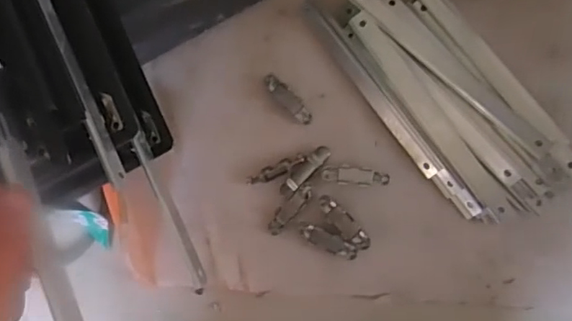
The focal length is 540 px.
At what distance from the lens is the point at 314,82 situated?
20.15 inches

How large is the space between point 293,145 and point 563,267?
25.8 cm

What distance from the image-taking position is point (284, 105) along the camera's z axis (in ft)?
1.695

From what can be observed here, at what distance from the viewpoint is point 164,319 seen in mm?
543

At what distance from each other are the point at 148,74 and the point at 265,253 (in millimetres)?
218

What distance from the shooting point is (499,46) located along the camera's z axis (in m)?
0.485

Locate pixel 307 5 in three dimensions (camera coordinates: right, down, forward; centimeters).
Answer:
(2.1, -14.7, 51.0)

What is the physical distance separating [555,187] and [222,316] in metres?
0.323

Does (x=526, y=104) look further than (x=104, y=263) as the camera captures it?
No

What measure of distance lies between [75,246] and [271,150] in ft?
0.760

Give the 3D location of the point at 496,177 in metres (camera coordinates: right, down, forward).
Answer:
(0.180, 0.014, 0.462)

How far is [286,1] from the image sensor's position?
1.698 feet

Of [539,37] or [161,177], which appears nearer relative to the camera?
[539,37]

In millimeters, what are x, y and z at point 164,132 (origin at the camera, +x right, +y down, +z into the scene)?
(-97, -23, 432)

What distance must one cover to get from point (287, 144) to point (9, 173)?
27.5cm

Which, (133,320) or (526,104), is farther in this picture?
(133,320)

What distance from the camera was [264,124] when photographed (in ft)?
1.706

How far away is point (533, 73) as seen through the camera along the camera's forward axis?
479mm

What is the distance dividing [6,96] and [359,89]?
30.1 cm

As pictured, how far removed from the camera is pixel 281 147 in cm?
51.5

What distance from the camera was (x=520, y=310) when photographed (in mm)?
468
